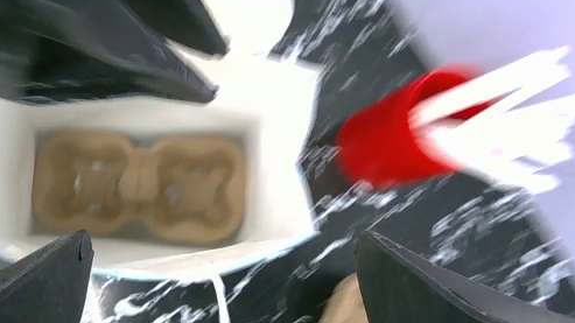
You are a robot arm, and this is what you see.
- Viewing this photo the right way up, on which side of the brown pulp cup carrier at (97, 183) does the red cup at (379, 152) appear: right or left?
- right
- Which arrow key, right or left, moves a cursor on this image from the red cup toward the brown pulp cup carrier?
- left
